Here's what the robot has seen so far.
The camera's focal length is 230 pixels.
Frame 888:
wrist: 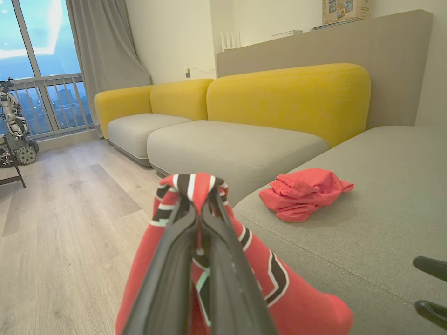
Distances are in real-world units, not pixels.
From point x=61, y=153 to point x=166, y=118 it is 1.65 m.
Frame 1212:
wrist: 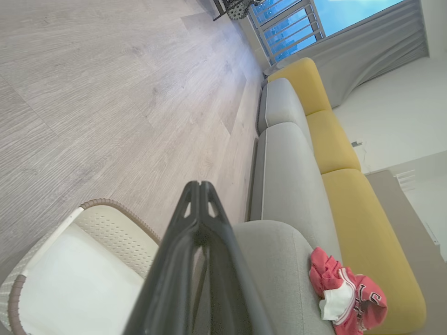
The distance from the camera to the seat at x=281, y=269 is 0.61 m.
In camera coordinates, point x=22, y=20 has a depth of 0.48 m.
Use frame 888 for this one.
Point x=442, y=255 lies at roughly 0.40 m from the camera.
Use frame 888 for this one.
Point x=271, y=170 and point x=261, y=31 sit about 1.68 m from each other.
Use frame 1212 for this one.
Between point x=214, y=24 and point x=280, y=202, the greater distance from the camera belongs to point x=214, y=24.
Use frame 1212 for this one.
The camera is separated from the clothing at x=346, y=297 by 0.57 m.
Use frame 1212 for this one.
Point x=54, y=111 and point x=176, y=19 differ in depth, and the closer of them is point x=54, y=111.
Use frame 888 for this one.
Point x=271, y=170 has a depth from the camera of 0.92 m.
